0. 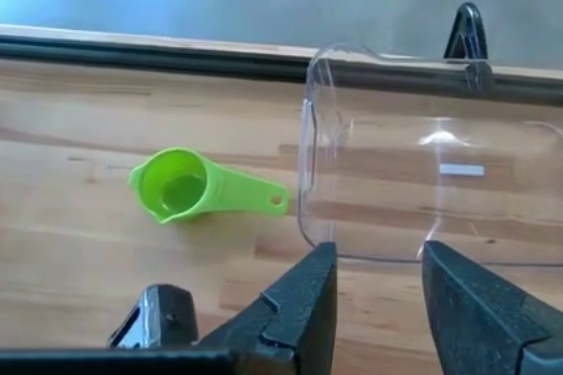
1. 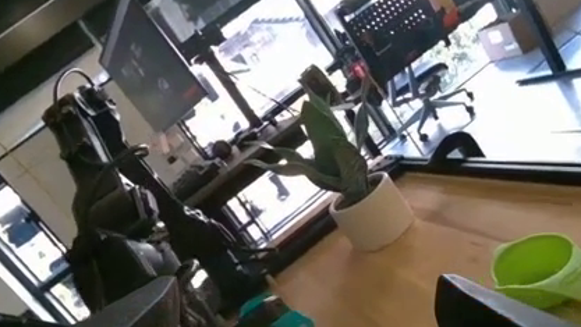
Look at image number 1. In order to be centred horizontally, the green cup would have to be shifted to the left.
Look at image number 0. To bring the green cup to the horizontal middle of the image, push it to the right.
